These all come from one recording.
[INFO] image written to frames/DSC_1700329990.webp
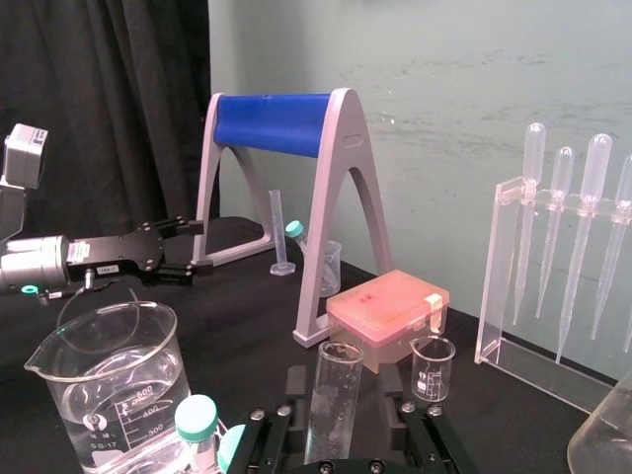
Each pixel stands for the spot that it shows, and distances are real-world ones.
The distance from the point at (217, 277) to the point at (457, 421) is 41.2 centimeters.
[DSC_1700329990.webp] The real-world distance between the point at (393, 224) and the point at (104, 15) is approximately 84.3 centimeters.
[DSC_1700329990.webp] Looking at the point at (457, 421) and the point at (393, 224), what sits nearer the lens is the point at (457, 421).
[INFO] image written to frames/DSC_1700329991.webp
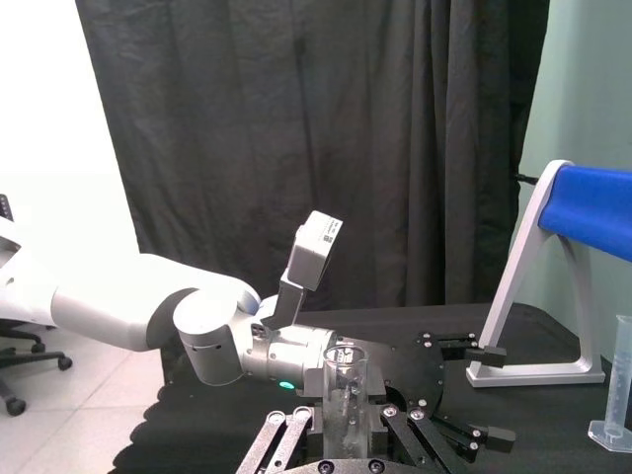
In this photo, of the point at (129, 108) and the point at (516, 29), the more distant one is the point at (129, 108).
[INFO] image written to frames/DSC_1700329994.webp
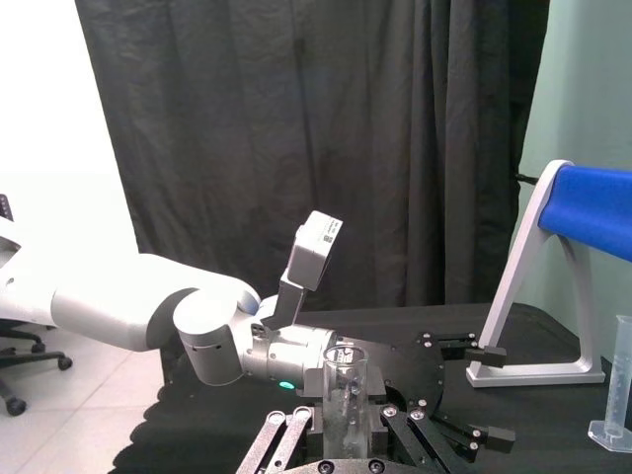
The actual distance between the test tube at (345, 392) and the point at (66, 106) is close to 194.2 centimeters.
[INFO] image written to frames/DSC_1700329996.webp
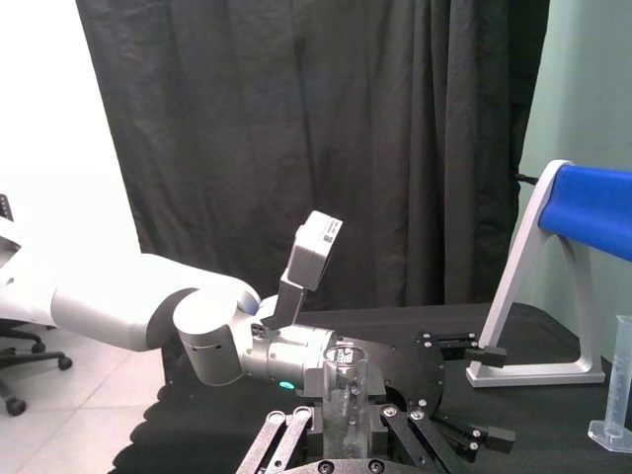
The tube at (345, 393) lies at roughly 14.5 centimeters from the camera.
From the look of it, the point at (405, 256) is 108.2 centimeters from the camera.
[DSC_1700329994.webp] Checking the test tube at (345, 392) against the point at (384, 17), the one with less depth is the test tube at (345, 392).
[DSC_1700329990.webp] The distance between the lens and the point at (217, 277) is 62.1 centimeters.
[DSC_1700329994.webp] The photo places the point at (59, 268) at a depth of 40.3 centimeters.
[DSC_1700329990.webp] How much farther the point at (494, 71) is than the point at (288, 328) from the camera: 15.0 centimeters.
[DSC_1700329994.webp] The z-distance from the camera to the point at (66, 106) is 162.9 centimeters.
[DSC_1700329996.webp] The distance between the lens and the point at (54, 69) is 157.2 centimeters.
